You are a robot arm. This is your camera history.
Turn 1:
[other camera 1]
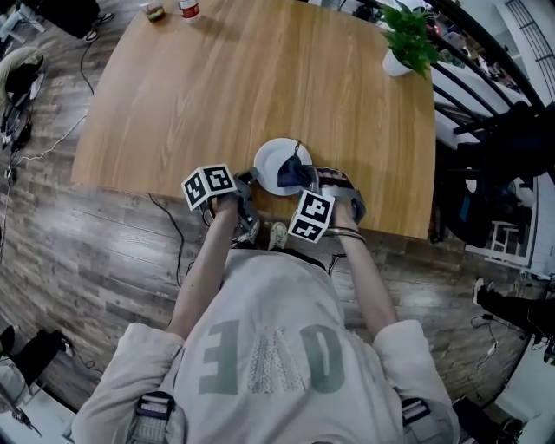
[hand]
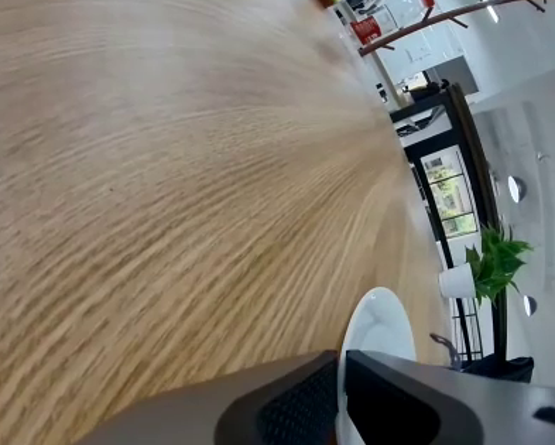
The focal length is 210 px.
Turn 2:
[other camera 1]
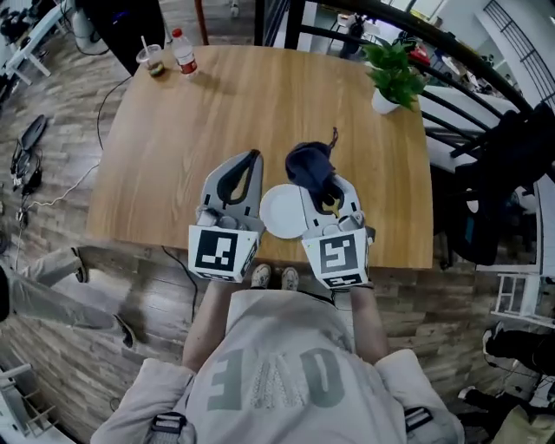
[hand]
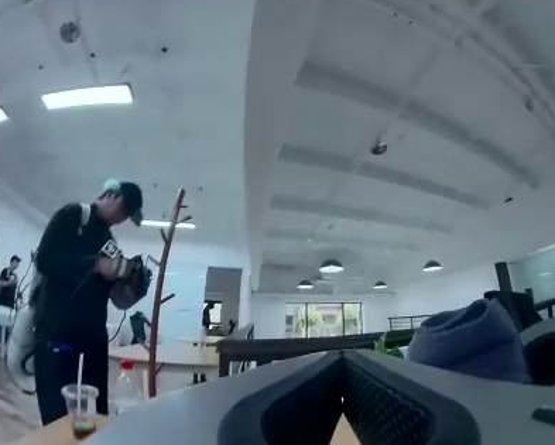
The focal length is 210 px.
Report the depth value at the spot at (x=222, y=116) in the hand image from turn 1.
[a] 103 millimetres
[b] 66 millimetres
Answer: a
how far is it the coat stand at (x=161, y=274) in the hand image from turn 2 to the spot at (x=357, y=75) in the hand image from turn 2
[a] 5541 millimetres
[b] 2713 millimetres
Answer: b
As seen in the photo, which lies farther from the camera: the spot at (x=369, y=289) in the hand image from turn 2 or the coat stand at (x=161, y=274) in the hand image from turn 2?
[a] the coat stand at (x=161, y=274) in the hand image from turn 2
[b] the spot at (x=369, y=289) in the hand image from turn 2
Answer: b
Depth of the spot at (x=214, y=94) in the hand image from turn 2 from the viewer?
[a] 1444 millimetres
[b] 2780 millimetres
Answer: b
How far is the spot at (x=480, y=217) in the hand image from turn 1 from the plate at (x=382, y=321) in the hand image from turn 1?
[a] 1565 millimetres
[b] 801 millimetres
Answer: b
